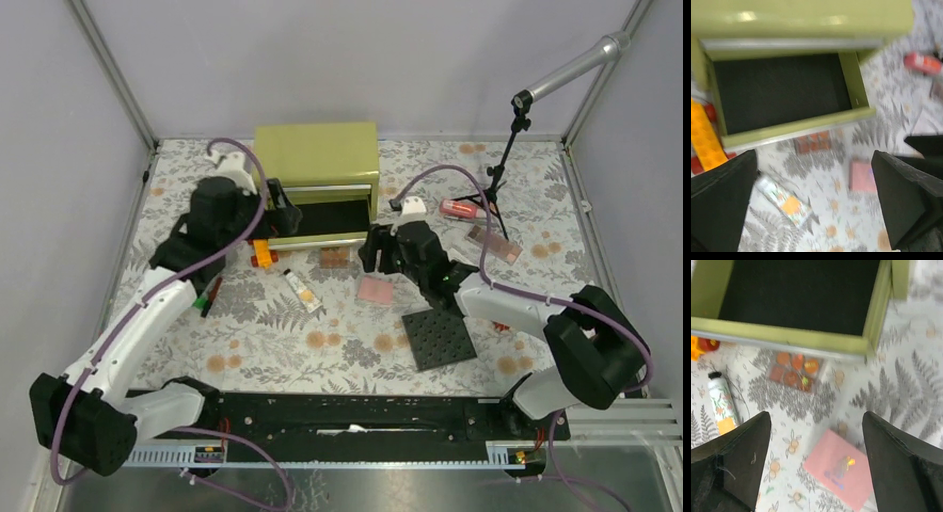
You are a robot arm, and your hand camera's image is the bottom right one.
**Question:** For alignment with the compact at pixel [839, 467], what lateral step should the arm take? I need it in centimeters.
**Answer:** Right 2.4 centimeters.

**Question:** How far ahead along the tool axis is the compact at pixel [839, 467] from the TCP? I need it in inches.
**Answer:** Roughly 0.2 inches.

